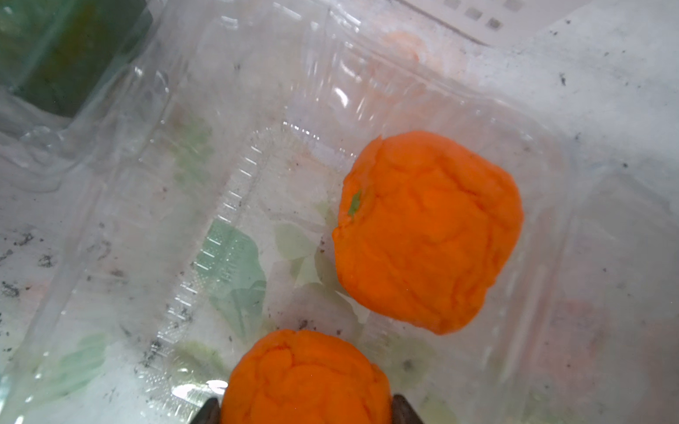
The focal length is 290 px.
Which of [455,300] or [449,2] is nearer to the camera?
[455,300]

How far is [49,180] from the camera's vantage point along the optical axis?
12.5 centimetres

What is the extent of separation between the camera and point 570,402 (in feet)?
0.484

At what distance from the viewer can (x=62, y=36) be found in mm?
102

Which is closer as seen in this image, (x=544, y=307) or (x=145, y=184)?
(x=145, y=184)

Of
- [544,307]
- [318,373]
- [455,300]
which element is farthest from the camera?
[544,307]

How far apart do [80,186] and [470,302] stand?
174mm

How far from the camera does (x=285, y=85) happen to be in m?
0.150

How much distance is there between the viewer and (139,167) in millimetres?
133

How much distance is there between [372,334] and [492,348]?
5.8 cm

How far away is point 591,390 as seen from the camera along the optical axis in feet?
0.493

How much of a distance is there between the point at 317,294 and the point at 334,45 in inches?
4.57

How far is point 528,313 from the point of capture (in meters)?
0.151

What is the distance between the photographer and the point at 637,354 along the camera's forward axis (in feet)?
0.513

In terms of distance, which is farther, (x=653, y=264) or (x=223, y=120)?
(x=653, y=264)

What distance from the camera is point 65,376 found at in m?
0.113

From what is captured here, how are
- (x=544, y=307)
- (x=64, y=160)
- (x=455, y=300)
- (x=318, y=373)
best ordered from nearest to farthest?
(x=318, y=373)
(x=455, y=300)
(x=64, y=160)
(x=544, y=307)

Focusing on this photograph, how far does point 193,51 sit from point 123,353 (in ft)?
0.457

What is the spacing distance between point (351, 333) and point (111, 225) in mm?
123

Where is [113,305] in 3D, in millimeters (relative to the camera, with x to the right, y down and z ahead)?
(-104, 40, 121)

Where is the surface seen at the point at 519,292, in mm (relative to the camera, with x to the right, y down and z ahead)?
(86, 37, 152)

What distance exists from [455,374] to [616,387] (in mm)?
79

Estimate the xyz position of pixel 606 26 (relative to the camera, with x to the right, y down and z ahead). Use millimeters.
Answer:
(137, -89, 183)
